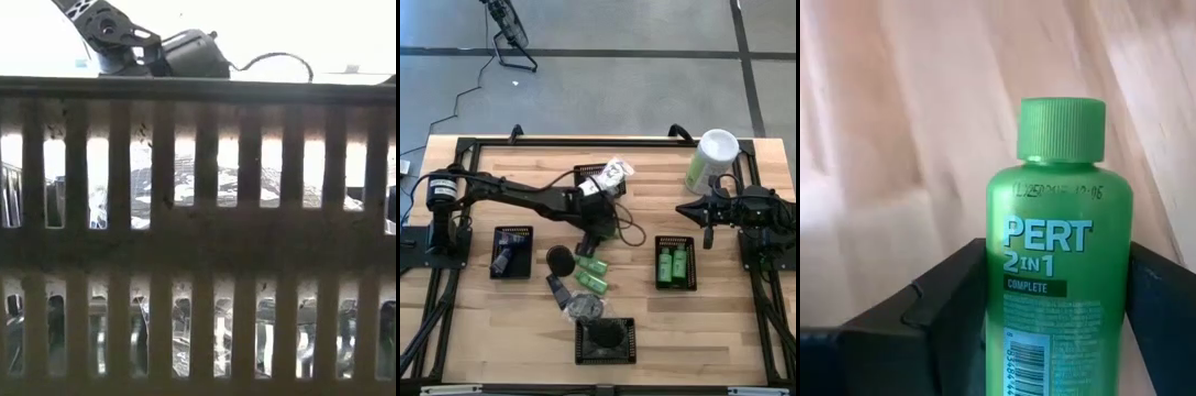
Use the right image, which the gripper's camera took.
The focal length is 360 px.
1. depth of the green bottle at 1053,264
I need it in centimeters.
8.6 centimeters
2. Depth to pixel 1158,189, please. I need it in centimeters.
13.2 centimeters
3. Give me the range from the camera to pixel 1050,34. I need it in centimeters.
15.1 centimeters
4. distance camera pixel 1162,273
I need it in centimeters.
7.8 centimeters
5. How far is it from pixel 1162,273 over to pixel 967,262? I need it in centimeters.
4.6 centimeters
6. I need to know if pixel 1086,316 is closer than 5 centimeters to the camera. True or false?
false
